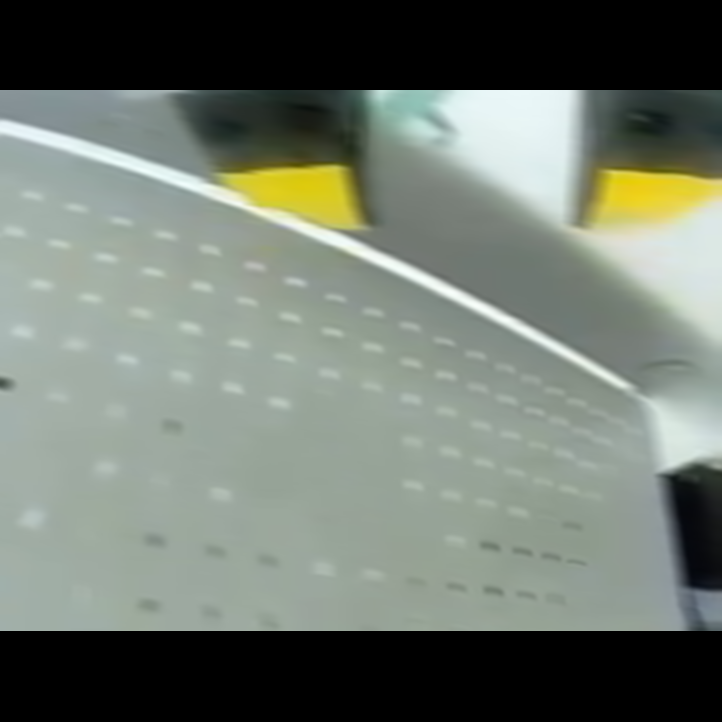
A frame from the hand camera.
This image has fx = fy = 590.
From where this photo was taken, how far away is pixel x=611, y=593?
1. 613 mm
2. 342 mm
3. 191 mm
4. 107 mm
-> 2. 342 mm
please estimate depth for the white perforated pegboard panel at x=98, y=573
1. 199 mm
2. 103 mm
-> 1. 199 mm
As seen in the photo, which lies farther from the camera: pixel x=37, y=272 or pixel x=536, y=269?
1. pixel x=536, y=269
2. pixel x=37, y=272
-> 1. pixel x=536, y=269
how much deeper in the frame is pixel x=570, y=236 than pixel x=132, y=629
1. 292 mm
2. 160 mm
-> 2. 160 mm
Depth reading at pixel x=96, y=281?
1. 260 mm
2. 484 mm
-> 1. 260 mm
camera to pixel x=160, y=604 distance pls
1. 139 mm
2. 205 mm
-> 2. 205 mm
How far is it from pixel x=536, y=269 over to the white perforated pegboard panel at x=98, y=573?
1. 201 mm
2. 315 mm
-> 2. 315 mm
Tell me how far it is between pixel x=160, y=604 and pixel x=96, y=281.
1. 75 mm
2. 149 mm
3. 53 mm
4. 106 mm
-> 2. 149 mm
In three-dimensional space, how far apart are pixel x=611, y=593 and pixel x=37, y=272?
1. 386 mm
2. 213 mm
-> 1. 386 mm
